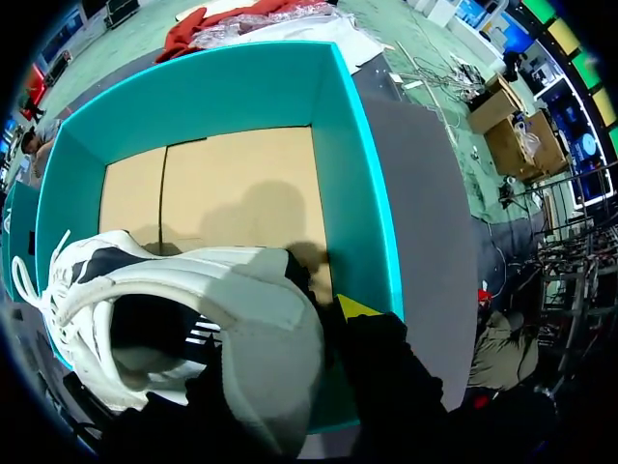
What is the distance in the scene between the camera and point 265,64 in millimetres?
146

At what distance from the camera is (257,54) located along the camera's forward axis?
0.436 ft

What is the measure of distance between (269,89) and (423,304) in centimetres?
33.7

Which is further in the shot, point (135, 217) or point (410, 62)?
point (410, 62)

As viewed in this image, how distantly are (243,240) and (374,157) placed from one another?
169 millimetres

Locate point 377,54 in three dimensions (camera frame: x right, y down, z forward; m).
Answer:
(0.595, -1.524, 1.316)

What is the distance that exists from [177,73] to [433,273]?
39.8 cm

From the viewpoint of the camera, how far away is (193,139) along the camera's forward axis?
23.0 centimetres

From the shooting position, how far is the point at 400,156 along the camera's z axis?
0.283 metres

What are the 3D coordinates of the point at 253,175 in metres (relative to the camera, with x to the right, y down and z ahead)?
(-0.070, -0.058, 0.236)

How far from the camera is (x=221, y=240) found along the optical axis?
0.720 feet

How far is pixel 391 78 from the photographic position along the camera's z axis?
1.304 metres

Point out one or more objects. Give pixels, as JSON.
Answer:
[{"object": "white shoe", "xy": [250, 308]}]

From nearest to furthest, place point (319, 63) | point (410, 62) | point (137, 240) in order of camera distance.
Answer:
point (319, 63)
point (137, 240)
point (410, 62)

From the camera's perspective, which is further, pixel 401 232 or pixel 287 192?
pixel 401 232

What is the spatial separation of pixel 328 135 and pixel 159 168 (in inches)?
9.02

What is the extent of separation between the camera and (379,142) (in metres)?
0.281

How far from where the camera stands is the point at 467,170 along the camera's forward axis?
4.167 ft
